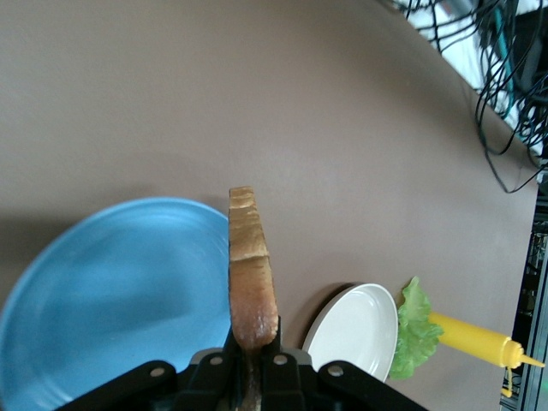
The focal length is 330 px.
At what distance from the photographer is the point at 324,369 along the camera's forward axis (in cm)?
11.2

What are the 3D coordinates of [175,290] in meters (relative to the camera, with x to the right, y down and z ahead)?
(-0.088, 0.071, 0.288)

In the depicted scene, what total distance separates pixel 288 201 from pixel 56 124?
8.82 inches

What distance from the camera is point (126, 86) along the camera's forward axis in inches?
9.82

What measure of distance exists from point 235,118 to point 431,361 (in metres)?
0.638

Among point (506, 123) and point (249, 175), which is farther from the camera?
point (506, 123)

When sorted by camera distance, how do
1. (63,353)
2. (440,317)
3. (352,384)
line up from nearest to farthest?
(352,384)
(63,353)
(440,317)

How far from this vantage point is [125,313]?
26.3 centimetres

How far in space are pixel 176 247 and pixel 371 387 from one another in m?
0.217

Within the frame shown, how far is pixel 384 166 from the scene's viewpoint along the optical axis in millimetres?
482

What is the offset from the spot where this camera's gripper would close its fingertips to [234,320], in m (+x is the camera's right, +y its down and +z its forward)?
(-0.006, -0.020, -0.039)

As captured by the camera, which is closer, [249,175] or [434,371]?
[249,175]

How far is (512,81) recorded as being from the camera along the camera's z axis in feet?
2.555

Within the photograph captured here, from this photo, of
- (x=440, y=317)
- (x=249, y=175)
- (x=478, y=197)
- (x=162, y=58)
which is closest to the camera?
(x=162, y=58)

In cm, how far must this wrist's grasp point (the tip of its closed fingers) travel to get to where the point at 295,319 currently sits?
24.6

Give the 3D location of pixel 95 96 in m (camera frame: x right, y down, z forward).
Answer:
(-0.131, -0.081, 0.237)

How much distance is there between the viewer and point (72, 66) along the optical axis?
0.227 m

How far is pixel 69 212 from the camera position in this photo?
0.770 feet

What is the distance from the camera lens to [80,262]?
23.5 centimetres

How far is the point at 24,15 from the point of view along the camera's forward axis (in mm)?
208

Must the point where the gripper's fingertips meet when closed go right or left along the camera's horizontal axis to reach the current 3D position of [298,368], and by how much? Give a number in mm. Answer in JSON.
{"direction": "right", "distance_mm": 18}

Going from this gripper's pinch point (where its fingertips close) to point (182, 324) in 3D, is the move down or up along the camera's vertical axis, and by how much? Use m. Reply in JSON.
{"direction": "down", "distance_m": 0.040}

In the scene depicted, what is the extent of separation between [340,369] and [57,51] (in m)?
0.257

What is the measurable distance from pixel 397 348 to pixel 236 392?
498mm

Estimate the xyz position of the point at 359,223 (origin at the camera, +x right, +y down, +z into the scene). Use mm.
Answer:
(114, 20, 457)

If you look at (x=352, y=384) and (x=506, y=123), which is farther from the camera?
(x=506, y=123)

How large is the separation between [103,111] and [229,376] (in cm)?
21.4
